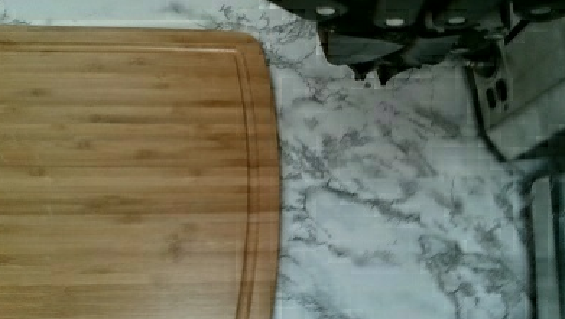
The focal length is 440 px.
depth of the point at (489, 142)
Measure in inches. 15.7in.
depth of the point at (533, 90)
Measure in inches. 12.2in.
Distance of the point at (320, 108) from the lens? Measure in inches. 15.7in.
Compute the depth of the point at (304, 142) in camera coordinates. Measure in inches. 15.3in.
